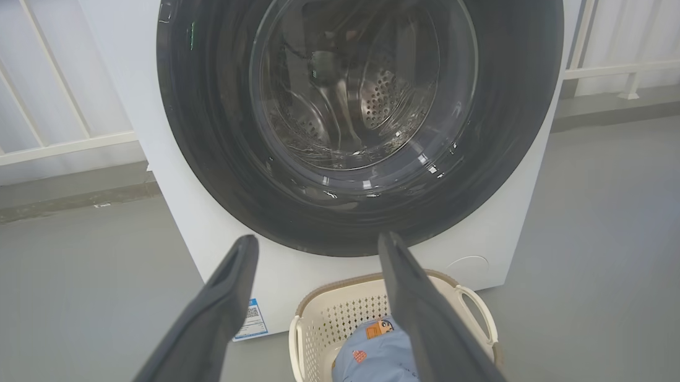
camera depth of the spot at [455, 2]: 37 cm
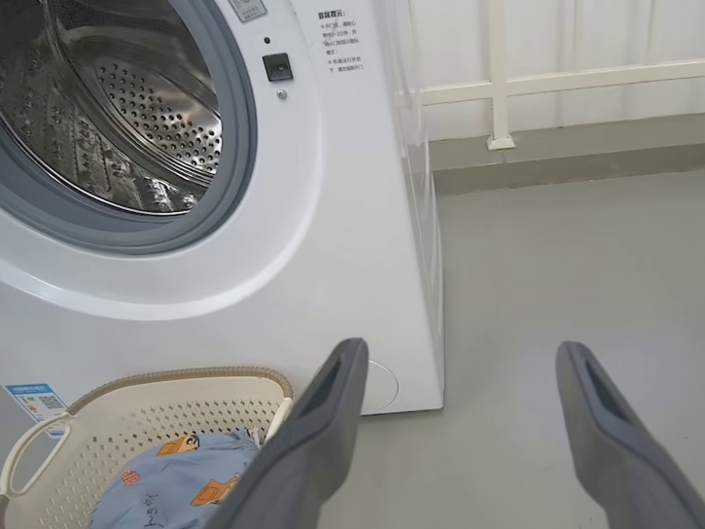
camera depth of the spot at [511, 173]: 113 cm
